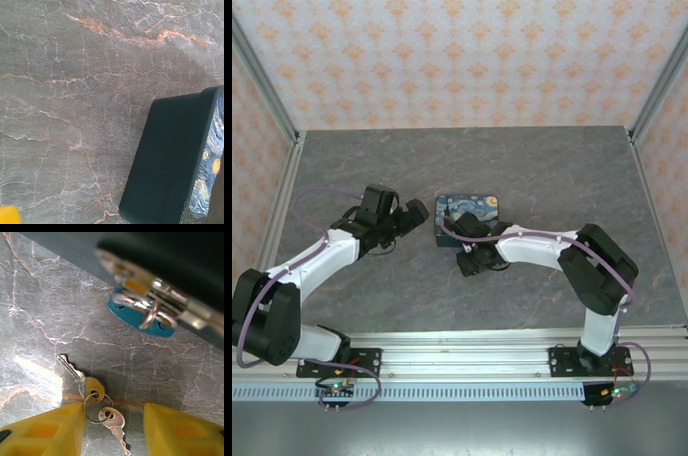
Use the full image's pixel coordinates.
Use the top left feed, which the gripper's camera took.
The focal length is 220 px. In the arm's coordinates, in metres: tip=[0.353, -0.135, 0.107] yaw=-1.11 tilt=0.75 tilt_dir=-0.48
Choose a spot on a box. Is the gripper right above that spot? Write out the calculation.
Box: at (175, 163)
Going straight down, the gripper lands at: (57, 178)
Offset right in the image ~ 0.071 m
Offset up in the image ~ 0.010 m
Image right, in the arm's axes = (cos(yaw), sin(yaw)) = (cos(-1.11), sin(-1.11)) = (0.445, -0.896)
Image up, in the arm's axes = (-sin(yaw), cos(yaw)) = (0.896, 0.445)
Move = offset right * image right + offset up * image up = 0.071 * (0.445, -0.896) + 0.010 * (0.896, 0.445) = (0.041, -0.059) m
Target = tip + move = (0.353, -0.135) + (0.041, -0.059) = (0.394, -0.194) m
Length of the move = sqrt(0.041**2 + (-0.059)**2) = 0.072 m
Lined up (within 0.02 m)? 0.072 >= 0.02, so no
